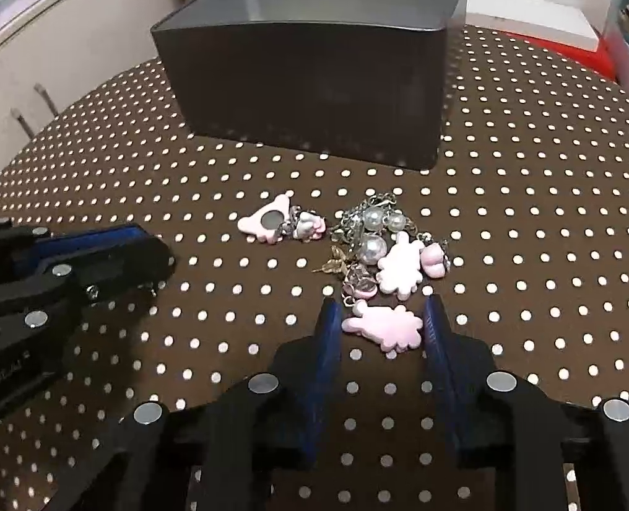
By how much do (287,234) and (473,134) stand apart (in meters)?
0.105

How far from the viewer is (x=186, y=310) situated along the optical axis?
5.70 inches

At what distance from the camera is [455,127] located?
17.7 cm

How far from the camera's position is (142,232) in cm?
15.1

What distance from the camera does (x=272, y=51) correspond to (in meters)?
0.140

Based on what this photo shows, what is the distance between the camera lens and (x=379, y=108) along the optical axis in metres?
0.145

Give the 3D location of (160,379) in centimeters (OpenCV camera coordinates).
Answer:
(-5.9, 4.7, 13.1)

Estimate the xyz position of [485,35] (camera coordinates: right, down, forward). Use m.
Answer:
(0.124, -0.165, 0.231)

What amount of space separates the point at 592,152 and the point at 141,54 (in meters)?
0.939

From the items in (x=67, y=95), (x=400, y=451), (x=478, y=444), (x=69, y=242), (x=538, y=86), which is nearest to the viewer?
(x=478, y=444)

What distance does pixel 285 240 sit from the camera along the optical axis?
15.5 centimetres

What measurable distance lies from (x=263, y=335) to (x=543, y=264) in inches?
4.27

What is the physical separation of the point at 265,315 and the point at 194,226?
0.190 ft

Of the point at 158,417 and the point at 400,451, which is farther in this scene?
the point at 400,451

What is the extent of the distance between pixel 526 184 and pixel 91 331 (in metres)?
0.205

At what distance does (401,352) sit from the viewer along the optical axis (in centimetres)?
12.2

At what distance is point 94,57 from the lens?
0.648 metres

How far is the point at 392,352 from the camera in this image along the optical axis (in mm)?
123

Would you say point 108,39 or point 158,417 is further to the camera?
point 108,39

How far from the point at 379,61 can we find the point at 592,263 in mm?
116

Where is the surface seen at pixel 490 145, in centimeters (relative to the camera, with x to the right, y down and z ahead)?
(8.5, -5.3, 16.7)

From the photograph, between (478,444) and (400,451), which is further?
(400,451)

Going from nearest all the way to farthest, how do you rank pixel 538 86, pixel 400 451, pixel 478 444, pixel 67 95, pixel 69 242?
pixel 478 444 → pixel 400 451 → pixel 69 242 → pixel 538 86 → pixel 67 95
